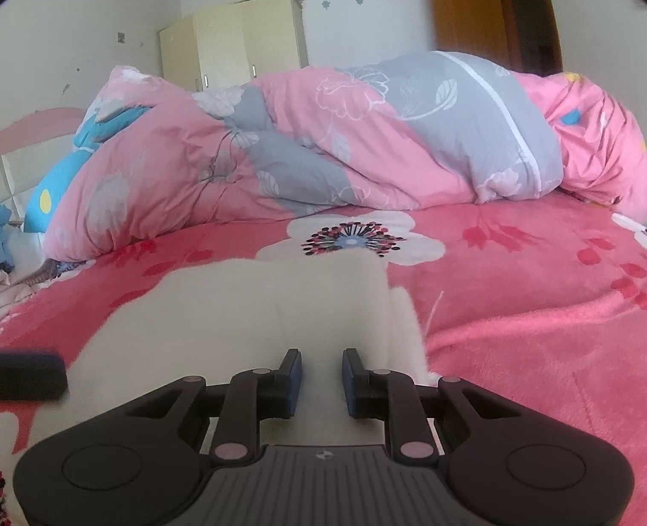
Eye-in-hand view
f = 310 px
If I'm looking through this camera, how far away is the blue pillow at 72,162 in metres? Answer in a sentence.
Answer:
From the viewpoint of this photo, the blue pillow at 72,162 is 0.516 metres away.
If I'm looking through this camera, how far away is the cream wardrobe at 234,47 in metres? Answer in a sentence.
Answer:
From the viewpoint of this photo, the cream wardrobe at 234,47 is 1.670 metres away.
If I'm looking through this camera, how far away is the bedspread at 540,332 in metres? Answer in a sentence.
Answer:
From the viewpoint of this photo, the bedspread at 540,332 is 0.199 metres away.
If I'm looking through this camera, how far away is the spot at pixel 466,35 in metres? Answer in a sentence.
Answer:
From the viewpoint of this photo, the spot at pixel 466,35 is 1.613 metres away.
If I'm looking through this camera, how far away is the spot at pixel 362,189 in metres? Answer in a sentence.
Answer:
From the viewpoint of this photo, the spot at pixel 362,189 is 0.475 metres away.
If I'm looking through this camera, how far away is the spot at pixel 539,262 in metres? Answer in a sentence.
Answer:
From the viewpoint of this photo, the spot at pixel 539,262 is 0.310 metres away.
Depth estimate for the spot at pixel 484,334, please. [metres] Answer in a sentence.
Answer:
Looking through the camera, the spot at pixel 484,334 is about 0.207 metres away.
